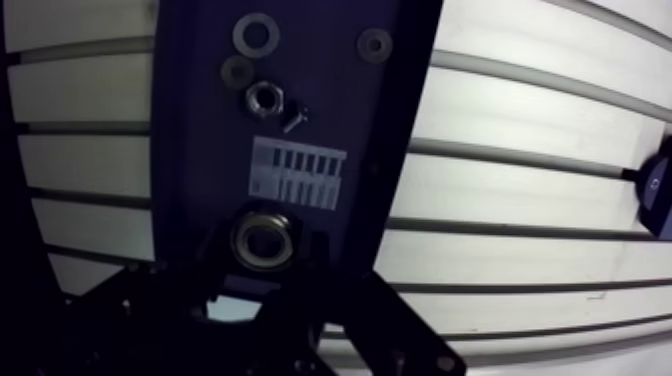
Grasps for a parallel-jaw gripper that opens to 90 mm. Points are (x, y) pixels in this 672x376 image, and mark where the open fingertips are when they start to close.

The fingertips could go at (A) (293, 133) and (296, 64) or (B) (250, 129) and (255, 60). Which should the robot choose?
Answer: B

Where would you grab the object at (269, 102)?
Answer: [[263, 48], [275, 143]]

